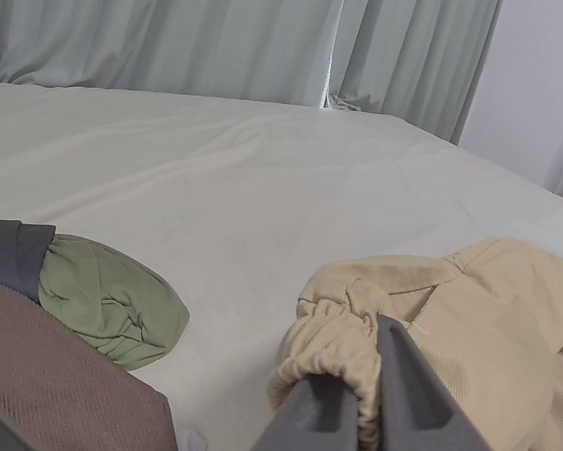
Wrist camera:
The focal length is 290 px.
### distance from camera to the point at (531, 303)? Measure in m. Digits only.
0.201

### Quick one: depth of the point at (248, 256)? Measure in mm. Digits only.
340

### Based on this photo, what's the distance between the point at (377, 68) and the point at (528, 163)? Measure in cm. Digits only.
138.6

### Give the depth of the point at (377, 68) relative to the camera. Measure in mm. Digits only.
1283

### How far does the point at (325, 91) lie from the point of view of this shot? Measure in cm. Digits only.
129.0

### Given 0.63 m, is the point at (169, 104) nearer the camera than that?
no

